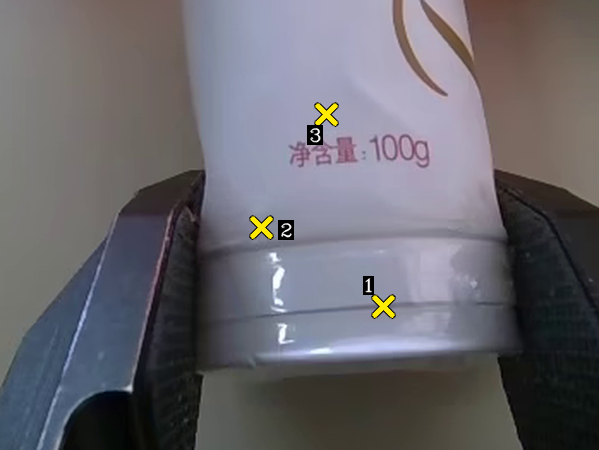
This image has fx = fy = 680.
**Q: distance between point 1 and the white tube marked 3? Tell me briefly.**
Approximately 25 millimetres.

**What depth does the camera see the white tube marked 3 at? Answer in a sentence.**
The depth is 83 millimetres.

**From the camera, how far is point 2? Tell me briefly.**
Approximately 82 millimetres.

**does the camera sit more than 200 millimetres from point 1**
no

